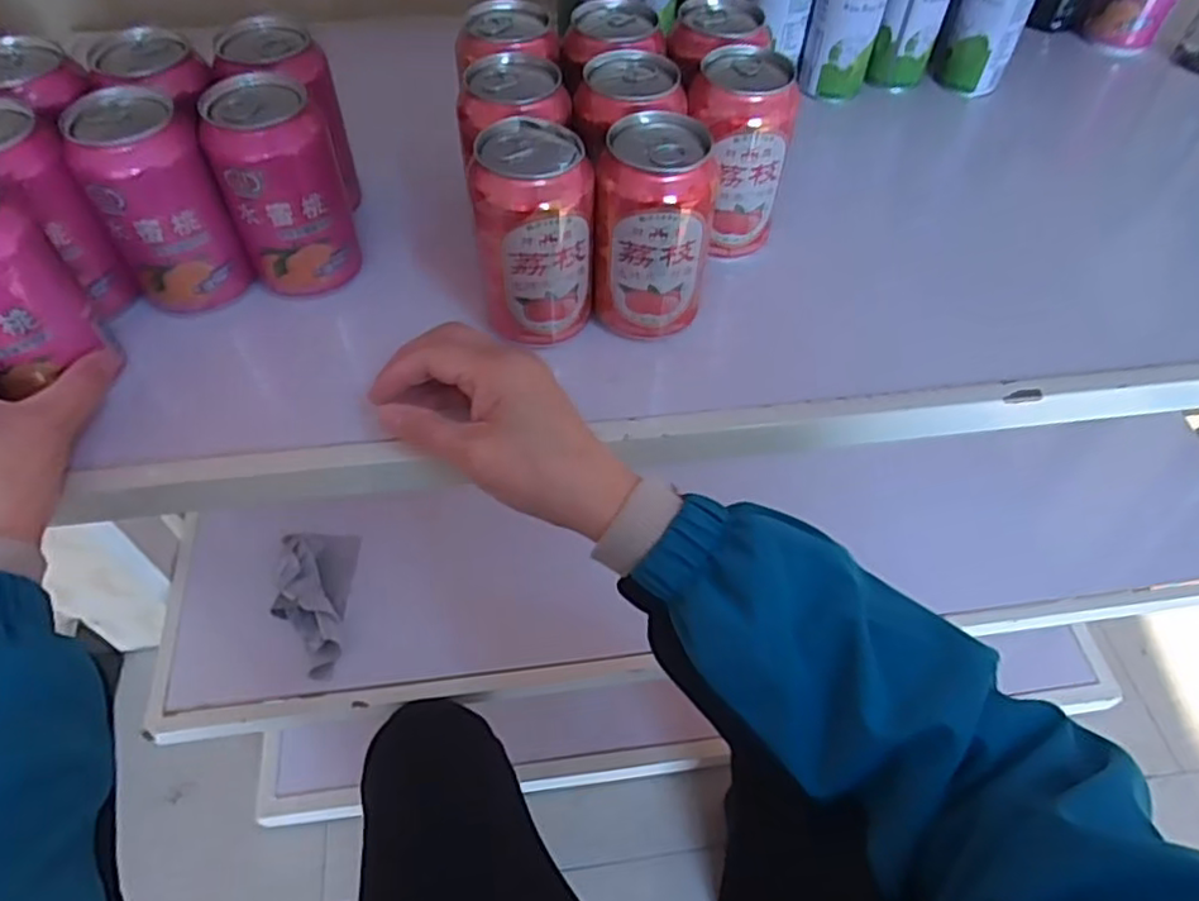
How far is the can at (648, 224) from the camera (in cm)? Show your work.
Edge pixels: (655, 110), (652, 339)
True size ~ 12.6 cm
Apparent size = sqrt((655 - 652)**2 + (339 - 110)**2) = 229 px
Focal length ~ 770 px
Distance = focal length * true size / apparent size = 770 * 12.6 / 229 = 42.4 cm
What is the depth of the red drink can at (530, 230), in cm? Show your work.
Edge pixels: (530, 117), (530, 345)
True size ~ 12.5 cm
Apparent size = 345 - 117 = 228 px
Distance = focal length * true size / apparent size = 770 * 12.5 / 228 = 42.2 cm
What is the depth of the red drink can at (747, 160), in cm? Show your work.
Edge pixels: (744, 44), (744, 256)
True size ~ 12.9 cm
Apparent size = 256 - 44 = 212 px
Distance = focal length * true size / apparent size = 770 * 12.9 / 212 = 46.9 cm
